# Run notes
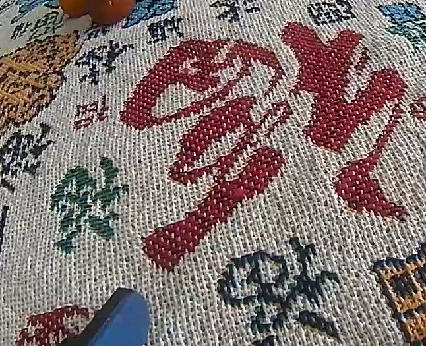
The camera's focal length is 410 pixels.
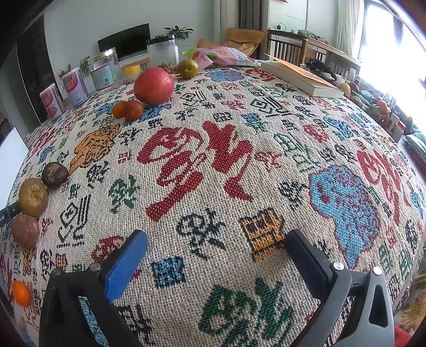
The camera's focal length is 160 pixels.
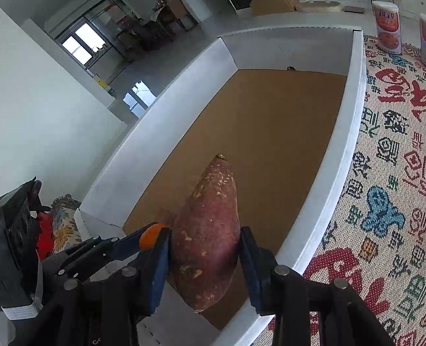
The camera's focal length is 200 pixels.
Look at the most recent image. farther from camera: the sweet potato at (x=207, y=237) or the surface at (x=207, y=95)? the surface at (x=207, y=95)
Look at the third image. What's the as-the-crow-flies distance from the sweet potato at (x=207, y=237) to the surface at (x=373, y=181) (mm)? ~214 mm
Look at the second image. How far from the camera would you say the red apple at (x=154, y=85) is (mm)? ~199 mm
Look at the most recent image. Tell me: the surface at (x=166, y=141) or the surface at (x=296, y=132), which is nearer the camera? the surface at (x=296, y=132)
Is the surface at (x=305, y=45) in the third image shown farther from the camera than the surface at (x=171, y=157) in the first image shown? yep
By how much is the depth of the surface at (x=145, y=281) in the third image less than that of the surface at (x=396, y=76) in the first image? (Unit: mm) 86 mm
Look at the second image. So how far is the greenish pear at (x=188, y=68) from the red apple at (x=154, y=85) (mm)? ~145 mm
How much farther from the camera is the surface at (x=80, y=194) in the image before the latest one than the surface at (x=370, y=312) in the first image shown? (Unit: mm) 32 mm
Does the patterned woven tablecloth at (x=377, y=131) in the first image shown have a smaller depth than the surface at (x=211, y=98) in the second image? yep
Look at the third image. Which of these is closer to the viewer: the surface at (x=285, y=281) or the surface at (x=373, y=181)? the surface at (x=285, y=281)
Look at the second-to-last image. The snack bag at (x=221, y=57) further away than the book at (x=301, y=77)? yep
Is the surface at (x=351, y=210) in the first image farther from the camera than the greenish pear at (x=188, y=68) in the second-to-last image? nope
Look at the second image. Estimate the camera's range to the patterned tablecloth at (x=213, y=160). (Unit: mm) ~156 mm
